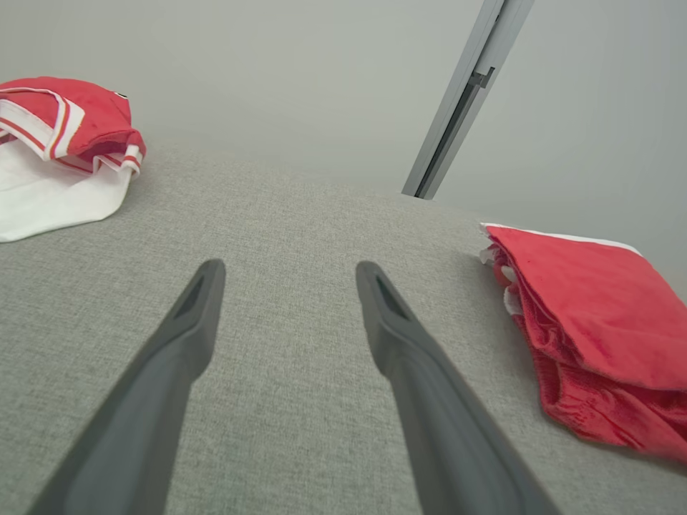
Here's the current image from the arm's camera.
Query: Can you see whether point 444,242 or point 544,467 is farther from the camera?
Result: The more distant is point 444,242.
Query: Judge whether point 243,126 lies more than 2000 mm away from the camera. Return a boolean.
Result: false
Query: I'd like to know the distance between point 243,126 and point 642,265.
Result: approx 611 mm
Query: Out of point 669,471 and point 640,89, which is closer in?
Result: Point 669,471 is nearer.
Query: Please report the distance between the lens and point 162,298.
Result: Around 191 mm.
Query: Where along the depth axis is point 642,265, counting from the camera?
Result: It's 289 mm away.
